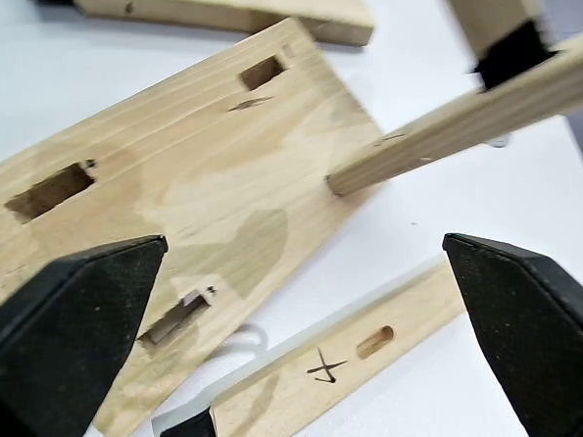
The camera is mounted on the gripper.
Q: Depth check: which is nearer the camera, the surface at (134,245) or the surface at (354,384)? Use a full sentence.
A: Between the surface at (134,245) and the surface at (354,384), the lens is nearest to the surface at (134,245).
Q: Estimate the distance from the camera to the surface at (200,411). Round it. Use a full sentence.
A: The range from the camera to the surface at (200,411) is 17 centimeters.
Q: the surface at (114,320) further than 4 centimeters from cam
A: Yes
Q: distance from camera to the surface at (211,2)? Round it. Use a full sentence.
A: From where the picture was taken, the surface at (211,2) is about 21 centimeters away.
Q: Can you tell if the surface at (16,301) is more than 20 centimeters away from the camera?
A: No
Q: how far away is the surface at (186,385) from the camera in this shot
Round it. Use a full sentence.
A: Seen from the camera, the surface at (186,385) lies at a depth of 17 centimeters.
